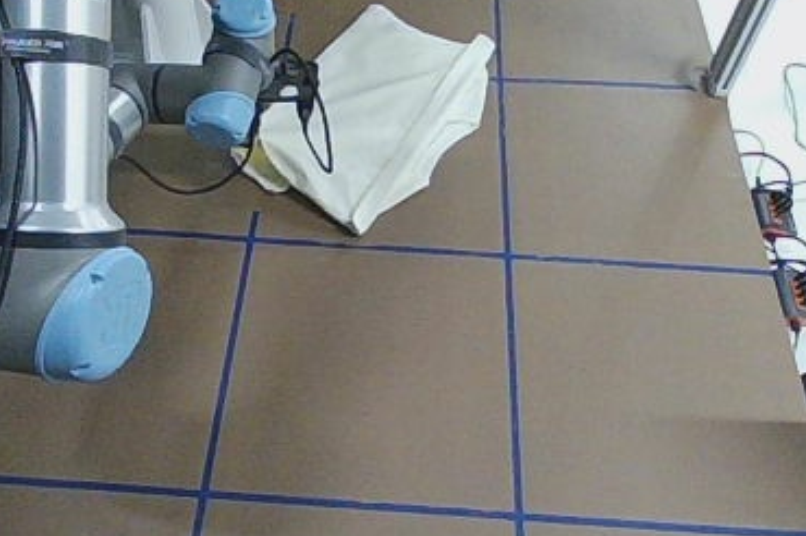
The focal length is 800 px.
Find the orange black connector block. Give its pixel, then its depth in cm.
(774, 208), 137.4 cm
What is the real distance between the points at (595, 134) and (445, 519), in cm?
73.2
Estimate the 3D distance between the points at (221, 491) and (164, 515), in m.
0.074
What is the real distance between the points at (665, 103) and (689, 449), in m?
0.655
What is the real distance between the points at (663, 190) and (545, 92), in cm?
28.3
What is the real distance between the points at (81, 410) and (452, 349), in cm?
51.5
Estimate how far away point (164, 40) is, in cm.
137.1
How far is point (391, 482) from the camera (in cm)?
102.8
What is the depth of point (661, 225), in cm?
126.9
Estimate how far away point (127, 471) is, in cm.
103.7
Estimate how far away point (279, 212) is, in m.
1.282
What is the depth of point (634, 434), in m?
1.066
